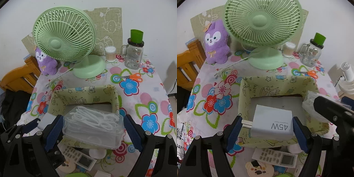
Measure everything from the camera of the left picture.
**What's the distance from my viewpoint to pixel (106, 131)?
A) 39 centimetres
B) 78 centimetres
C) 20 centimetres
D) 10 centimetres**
D) 10 centimetres

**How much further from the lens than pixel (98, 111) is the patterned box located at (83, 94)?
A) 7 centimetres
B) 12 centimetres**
B) 12 centimetres

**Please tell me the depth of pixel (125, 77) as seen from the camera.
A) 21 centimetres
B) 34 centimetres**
B) 34 centimetres

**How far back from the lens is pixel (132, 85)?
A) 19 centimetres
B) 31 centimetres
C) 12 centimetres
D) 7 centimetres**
B) 31 centimetres

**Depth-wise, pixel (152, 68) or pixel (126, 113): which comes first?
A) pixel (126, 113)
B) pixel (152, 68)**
A) pixel (126, 113)

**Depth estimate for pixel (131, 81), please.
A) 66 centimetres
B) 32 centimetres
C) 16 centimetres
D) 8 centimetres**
B) 32 centimetres

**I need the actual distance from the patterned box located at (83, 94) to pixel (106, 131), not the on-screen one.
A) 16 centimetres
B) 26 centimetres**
A) 16 centimetres

